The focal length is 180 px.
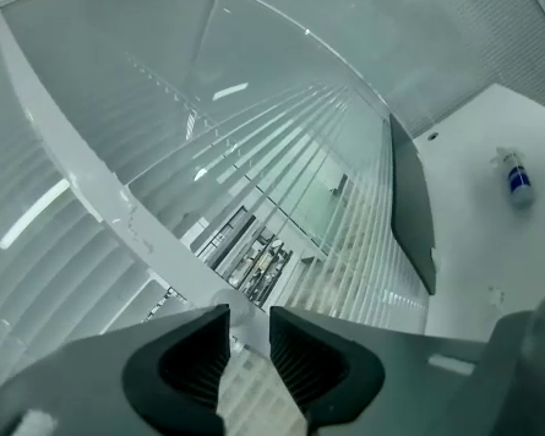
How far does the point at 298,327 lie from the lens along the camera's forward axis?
0.242ft

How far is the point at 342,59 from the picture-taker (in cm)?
83.6

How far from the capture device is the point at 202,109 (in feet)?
0.82

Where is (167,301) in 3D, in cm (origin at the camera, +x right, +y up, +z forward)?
(-9.2, -7.6, 14.1)

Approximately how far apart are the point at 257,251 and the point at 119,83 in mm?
328

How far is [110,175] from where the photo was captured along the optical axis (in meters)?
0.13

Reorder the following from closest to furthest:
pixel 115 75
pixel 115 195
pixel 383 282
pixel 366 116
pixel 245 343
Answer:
pixel 115 195 < pixel 245 343 < pixel 115 75 < pixel 383 282 < pixel 366 116

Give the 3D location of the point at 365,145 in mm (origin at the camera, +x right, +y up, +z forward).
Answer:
(275, 210, 502)

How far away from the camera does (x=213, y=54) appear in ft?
1.06

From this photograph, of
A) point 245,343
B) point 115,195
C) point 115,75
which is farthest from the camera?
point 115,75

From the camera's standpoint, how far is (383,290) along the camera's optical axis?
0.999 ft

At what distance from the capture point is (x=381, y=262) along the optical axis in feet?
1.08

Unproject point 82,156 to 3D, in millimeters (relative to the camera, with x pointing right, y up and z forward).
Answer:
(-185, 62, 122)

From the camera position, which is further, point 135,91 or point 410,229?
point 410,229

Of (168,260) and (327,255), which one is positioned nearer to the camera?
(168,260)

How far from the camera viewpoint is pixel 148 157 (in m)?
0.18

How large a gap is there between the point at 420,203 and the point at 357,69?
2.865 feet

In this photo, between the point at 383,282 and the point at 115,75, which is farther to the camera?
the point at 383,282

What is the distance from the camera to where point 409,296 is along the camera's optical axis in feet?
1.14

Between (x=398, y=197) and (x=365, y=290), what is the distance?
22.0 centimetres

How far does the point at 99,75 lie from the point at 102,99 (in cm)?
7.2

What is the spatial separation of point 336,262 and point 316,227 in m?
0.06

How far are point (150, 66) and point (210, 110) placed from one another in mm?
153
